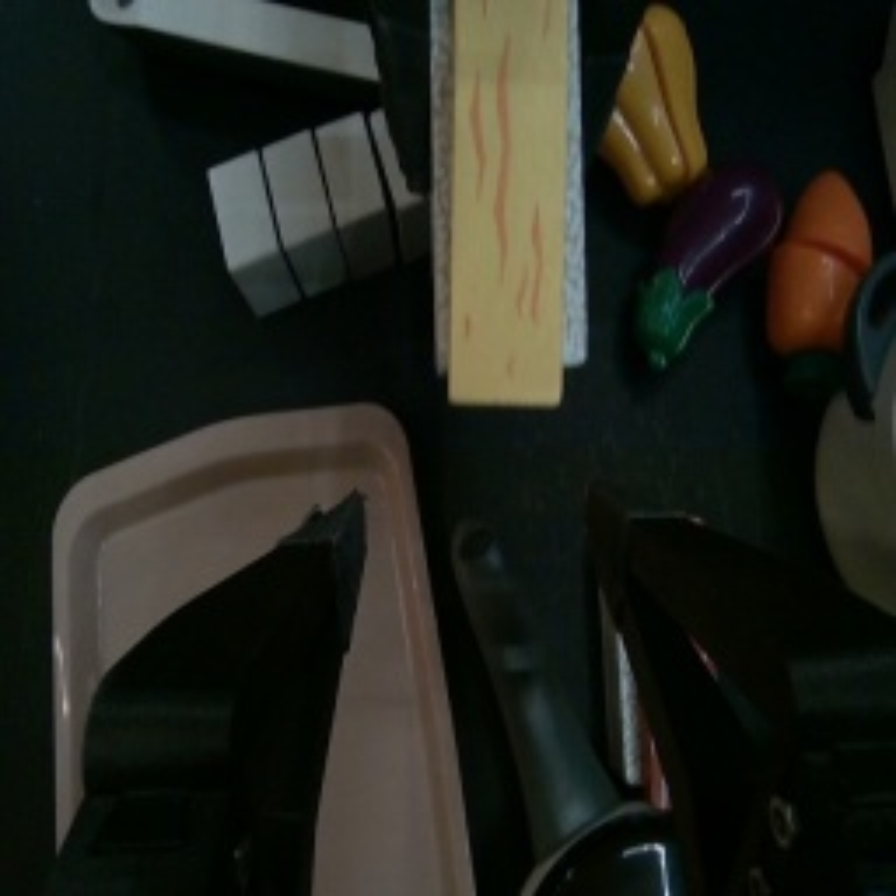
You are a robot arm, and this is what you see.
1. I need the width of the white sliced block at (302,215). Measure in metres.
0.019 m
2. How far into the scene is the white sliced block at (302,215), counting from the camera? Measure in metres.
0.220 m
